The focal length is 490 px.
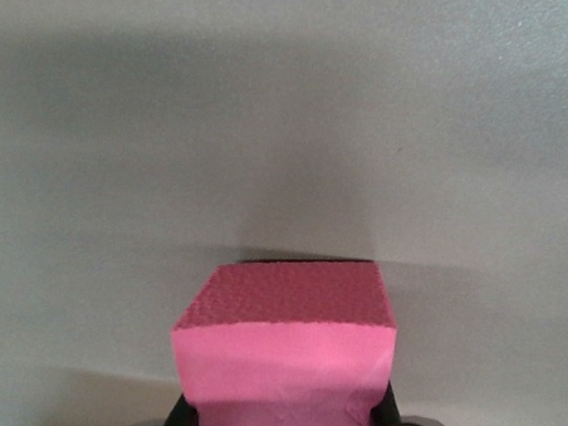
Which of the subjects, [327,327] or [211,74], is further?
[211,74]

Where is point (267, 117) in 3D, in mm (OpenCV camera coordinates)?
(-6, -33, 170)

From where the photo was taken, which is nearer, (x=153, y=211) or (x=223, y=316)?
(x=223, y=316)

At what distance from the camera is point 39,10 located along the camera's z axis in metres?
0.173

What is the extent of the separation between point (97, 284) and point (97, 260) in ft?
0.036

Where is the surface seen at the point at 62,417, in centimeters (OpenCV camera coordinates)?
(-10.2, 9.5, 23.2)

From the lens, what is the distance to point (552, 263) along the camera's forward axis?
168mm

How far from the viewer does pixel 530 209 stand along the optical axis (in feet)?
0.537

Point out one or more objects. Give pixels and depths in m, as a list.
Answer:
- red block (284, 363): 0.124 m

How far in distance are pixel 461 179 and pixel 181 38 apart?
10.7 cm

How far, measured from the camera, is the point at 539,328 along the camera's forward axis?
0.177 metres

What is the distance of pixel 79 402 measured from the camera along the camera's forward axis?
22.7 centimetres

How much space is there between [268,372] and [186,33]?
0.371 feet

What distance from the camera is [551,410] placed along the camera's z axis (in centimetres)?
18.7

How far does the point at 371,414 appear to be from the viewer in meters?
0.127

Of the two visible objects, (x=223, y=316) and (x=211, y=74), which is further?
(x=211, y=74)

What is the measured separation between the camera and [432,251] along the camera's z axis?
0.575 feet

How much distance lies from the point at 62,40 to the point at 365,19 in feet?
0.344
